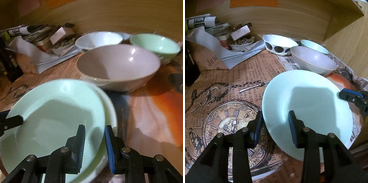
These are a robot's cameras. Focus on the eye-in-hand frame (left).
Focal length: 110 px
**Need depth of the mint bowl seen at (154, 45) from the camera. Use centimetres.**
Around 29.2 cm.

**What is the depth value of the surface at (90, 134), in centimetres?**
Around 13.1 cm.

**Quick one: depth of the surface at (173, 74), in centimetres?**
Around 21.1 cm.

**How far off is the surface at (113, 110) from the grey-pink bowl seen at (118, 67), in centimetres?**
Around 15.0 cm.

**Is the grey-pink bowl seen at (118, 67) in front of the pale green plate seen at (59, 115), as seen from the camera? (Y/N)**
N.

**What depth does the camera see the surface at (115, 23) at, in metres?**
Around 0.340 m.

